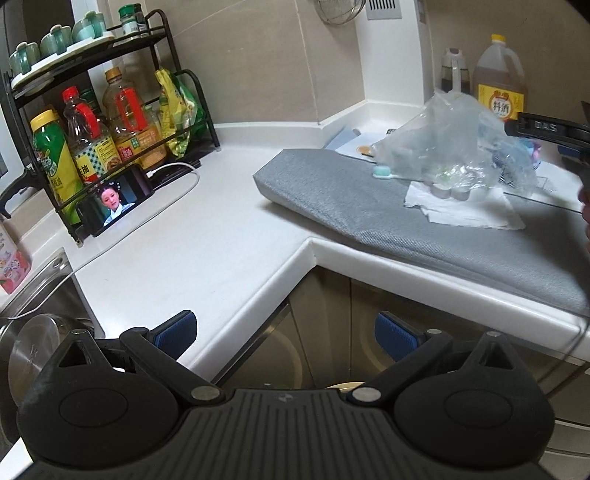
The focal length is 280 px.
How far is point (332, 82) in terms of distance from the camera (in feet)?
1.534

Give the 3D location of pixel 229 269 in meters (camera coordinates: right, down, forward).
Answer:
(-0.066, 0.021, 0.291)

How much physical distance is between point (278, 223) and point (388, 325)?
9.40 inches

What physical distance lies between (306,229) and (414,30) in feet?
1.682

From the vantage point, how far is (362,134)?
20.16 inches

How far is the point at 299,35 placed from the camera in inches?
14.70

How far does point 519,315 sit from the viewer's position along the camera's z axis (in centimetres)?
17.1

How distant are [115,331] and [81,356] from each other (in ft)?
0.727

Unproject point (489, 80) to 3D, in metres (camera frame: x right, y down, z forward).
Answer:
(0.413, -0.353, 0.383)

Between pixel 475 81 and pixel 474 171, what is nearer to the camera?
pixel 474 171

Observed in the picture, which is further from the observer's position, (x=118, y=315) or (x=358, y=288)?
(x=358, y=288)

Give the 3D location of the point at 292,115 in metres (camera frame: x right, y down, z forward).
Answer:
(0.003, -0.262, 0.499)

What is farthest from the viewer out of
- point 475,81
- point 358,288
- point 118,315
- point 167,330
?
point 475,81

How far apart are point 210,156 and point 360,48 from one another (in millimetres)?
446

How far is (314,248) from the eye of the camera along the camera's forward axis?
303 millimetres

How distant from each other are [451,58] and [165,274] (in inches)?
27.26

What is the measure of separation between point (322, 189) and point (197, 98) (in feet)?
1.571

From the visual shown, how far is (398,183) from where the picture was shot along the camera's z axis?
34.7cm

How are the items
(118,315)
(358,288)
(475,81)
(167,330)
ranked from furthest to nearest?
(475,81)
(358,288)
(118,315)
(167,330)

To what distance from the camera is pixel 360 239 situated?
254 millimetres

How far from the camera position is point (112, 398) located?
0.154ft

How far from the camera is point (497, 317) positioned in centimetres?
18.5
